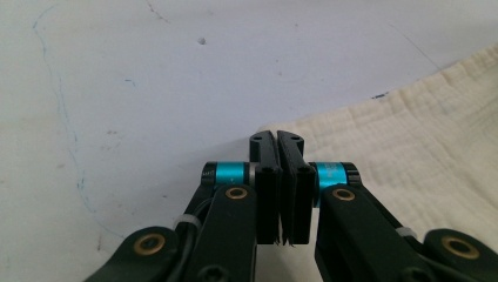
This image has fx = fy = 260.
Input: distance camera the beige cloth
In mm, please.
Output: 175
